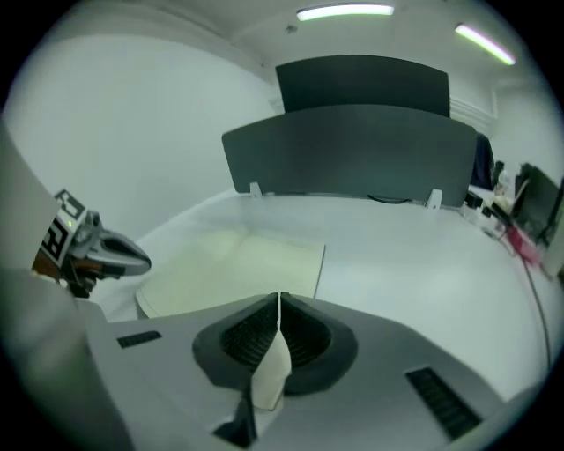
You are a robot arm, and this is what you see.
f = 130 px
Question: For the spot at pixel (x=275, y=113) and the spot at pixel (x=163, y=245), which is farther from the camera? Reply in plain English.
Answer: That's the spot at pixel (x=275, y=113).

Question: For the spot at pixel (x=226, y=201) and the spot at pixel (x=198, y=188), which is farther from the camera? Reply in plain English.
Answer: That's the spot at pixel (x=198, y=188).

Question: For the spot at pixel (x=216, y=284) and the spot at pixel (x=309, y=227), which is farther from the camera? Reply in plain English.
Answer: That's the spot at pixel (x=309, y=227).

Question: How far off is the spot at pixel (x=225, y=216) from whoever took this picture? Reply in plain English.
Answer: About 360 millimeters.

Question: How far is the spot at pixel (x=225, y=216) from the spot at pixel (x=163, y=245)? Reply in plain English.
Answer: Approximately 181 millimeters.

